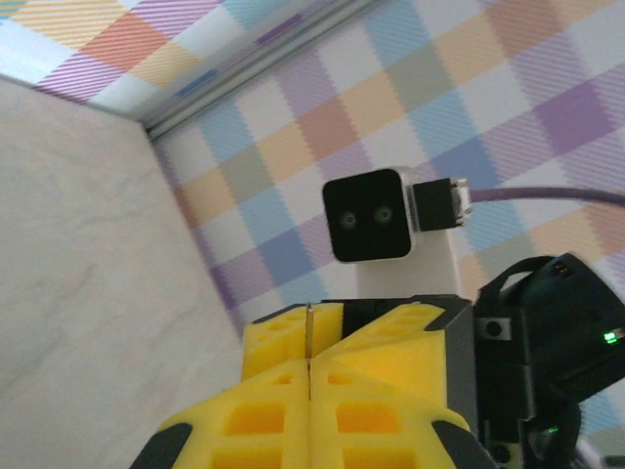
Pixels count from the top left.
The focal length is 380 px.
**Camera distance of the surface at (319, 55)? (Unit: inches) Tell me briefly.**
From the lens, the surface at (319, 55) is about 27.0 inches away.

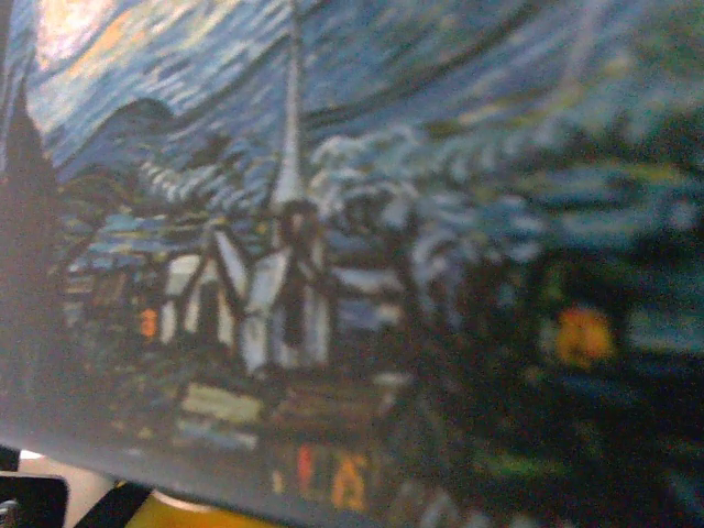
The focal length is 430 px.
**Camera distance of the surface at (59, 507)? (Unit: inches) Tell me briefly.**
From the lens, the surface at (59, 507) is about 5.7 inches away.

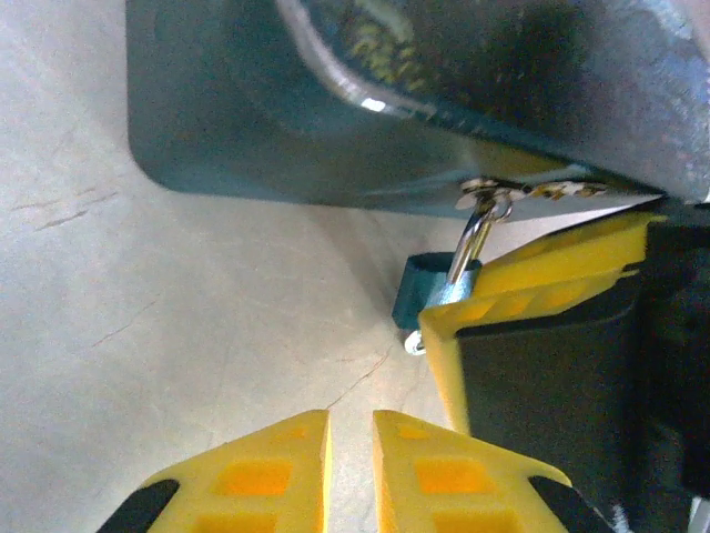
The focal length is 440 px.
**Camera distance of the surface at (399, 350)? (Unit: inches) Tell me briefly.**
From the lens, the surface at (399, 350) is about 6.1 inches away.

